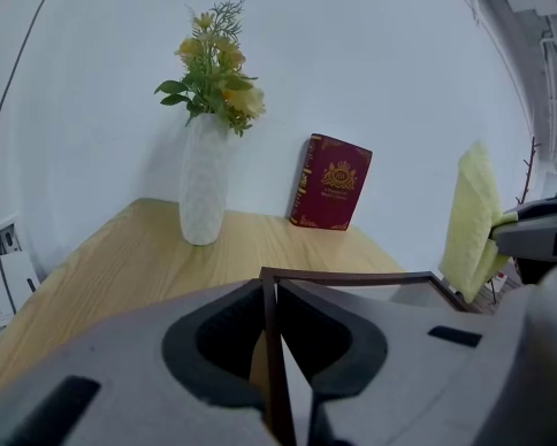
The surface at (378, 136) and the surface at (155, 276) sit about 58 cm from each other.
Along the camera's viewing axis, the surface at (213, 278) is 23 cm out.
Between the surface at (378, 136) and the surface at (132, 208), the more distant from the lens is the surface at (378, 136).
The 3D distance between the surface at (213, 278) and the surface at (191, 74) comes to 27 cm.
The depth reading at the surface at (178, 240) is 27 cm.
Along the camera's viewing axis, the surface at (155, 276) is 19 cm out.
